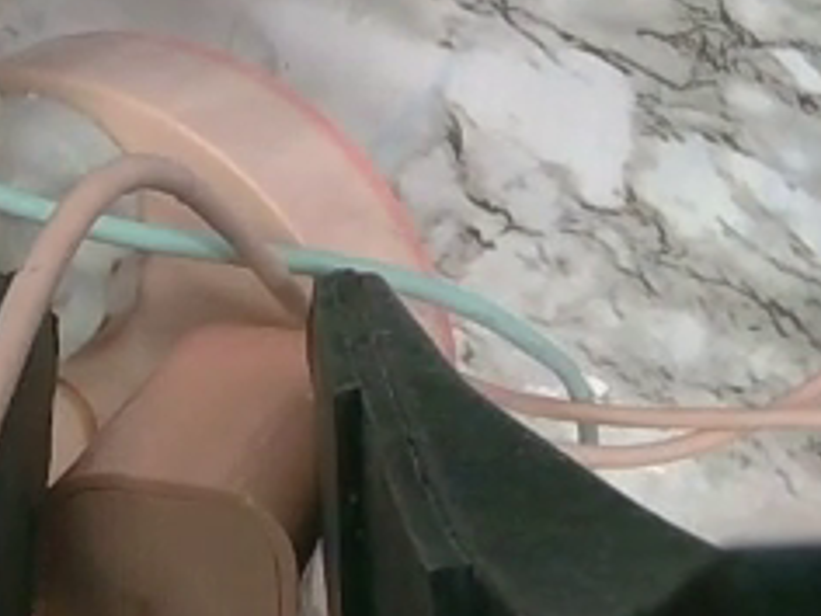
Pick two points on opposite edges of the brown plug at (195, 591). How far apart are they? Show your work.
Real size ≈ 2.5 cm
Opposite edges: (44, 582), (301, 599)
Apparent size = √((301 − 44)² + (599 − 582)²) = 258 px
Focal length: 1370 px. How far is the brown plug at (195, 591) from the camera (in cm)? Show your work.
Depth = focal length × real size ÷ apparent size = 1370 × 2.5 ÷ 258 = 13.3 cm
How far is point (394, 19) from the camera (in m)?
0.291
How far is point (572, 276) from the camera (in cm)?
28.3
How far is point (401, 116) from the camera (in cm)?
28.7
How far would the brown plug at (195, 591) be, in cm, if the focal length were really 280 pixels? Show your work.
Depth = focal length × real size ÷ apparent size = 280 × 2.5 ÷ 258 = 2.7 cm
